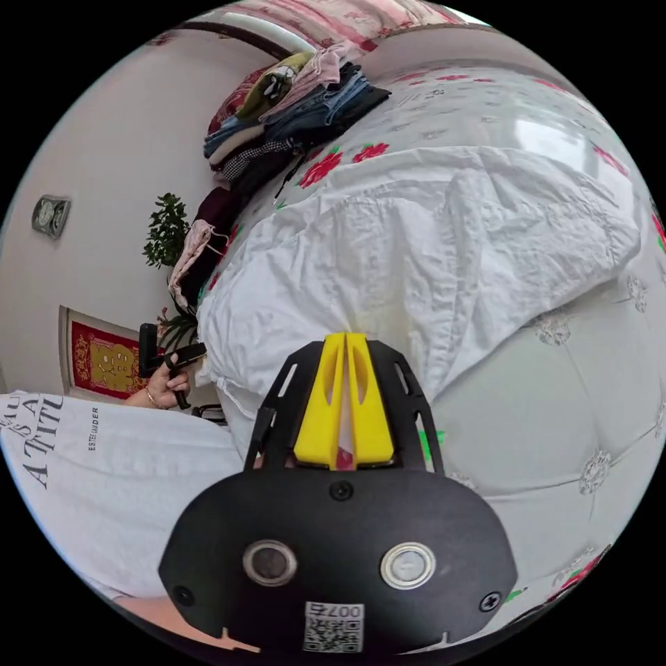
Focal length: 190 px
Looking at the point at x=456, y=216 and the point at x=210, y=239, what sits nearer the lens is the point at x=456, y=216.
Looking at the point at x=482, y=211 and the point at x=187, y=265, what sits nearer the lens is the point at x=482, y=211.
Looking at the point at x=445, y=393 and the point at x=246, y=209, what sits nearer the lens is the point at x=445, y=393.
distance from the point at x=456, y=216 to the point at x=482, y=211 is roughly 4 cm
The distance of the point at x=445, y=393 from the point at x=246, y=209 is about 133 cm.
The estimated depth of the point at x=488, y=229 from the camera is 15 cm.
